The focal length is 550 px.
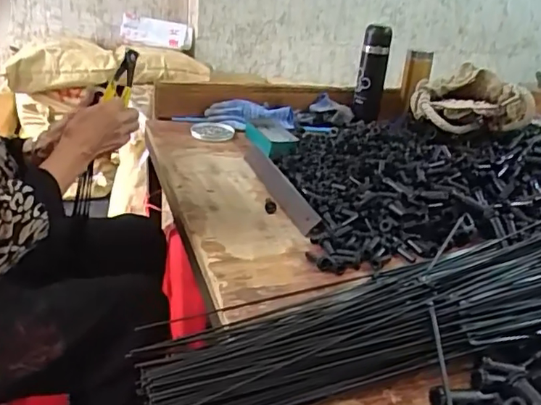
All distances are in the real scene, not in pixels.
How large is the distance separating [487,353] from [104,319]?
527mm

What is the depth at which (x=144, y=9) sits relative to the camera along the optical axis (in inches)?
104.95

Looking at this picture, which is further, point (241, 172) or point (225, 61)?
point (225, 61)

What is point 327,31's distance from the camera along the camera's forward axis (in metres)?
2.826

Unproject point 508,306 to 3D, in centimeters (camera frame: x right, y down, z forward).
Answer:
(25.0, 10.9, 57.5)

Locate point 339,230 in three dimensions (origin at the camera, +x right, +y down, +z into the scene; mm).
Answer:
(98, 40, 774)

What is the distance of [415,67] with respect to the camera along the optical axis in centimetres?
127.2

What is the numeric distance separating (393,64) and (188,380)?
2.507 meters

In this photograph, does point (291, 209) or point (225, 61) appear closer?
point (291, 209)

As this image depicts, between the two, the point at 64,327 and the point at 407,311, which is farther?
the point at 64,327

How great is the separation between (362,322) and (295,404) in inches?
4.49

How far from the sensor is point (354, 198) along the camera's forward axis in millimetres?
835

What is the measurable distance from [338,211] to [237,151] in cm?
32.3

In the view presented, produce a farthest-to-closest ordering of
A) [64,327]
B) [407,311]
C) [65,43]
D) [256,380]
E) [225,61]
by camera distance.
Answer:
[225,61], [65,43], [64,327], [407,311], [256,380]

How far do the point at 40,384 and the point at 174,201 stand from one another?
31.8 centimetres

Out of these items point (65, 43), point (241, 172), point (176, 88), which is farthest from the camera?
point (65, 43)

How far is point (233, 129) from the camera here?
3.781ft

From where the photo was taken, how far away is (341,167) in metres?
0.942

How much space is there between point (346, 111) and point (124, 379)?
0.750 metres

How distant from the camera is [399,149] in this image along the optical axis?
1.003 m

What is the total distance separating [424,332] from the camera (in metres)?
0.531

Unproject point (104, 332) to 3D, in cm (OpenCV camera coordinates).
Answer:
(-23.5, 18.5, 78.7)

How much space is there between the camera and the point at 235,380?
0.478m
